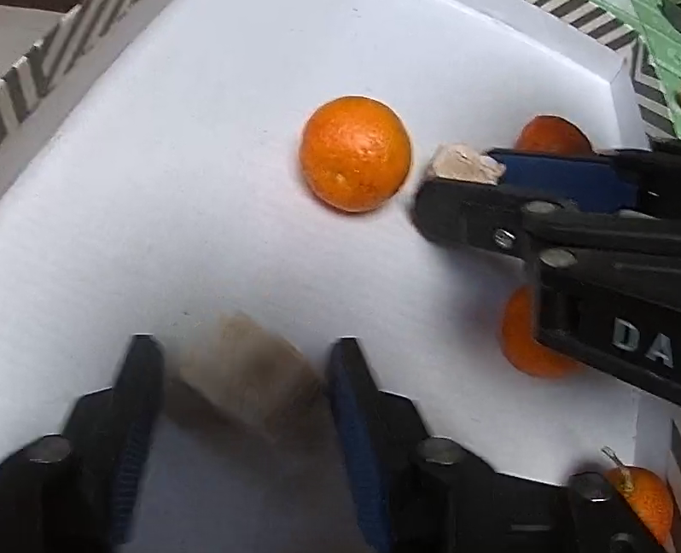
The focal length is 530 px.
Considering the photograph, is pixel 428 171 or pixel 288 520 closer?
pixel 288 520

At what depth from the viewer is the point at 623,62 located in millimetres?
246

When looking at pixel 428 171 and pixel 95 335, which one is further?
pixel 428 171

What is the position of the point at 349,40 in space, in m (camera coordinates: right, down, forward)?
(0.007, -0.099, 0.209)

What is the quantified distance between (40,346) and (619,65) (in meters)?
0.300

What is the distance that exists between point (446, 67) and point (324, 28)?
0.057 m

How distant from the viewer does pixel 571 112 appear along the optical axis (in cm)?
23.1

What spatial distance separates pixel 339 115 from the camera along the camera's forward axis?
0.144 m

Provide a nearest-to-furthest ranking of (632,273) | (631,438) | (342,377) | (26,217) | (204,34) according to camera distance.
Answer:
1. (632,273)
2. (342,377)
3. (26,217)
4. (631,438)
5. (204,34)

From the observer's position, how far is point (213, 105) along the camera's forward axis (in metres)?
0.171

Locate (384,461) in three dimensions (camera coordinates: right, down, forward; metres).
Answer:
(0.008, 0.031, 0.084)

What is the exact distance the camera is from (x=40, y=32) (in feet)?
4.004

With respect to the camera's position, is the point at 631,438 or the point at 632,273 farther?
the point at 631,438

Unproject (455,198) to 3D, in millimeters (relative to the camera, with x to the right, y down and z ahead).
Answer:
(34, -22, 150)

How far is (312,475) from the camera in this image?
0.126m

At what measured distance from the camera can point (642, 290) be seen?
81 mm

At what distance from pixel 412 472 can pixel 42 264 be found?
110 millimetres

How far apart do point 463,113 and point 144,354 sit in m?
0.158

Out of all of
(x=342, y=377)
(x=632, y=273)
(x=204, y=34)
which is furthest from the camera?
(x=204, y=34)

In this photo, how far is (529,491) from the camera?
0.263 ft

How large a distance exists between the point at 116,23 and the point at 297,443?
0.481ft

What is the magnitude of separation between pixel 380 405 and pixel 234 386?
3.1cm

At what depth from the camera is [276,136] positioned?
172 millimetres
